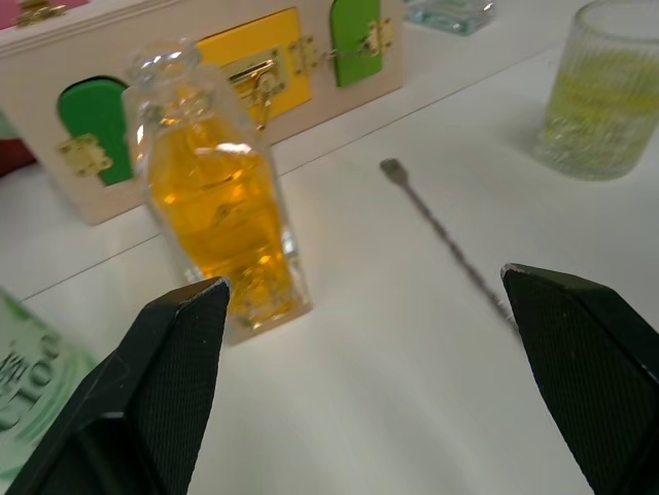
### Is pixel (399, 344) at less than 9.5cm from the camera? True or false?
False

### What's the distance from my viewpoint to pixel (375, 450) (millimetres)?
About 188mm from the camera.

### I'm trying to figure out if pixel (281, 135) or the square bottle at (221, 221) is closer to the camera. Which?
the square bottle at (221, 221)

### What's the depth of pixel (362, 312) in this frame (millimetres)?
Around 240mm.

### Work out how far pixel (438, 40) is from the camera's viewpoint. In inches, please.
About 18.4in.

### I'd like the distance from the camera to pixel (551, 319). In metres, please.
The camera is 0.082m from pixel (551, 319).

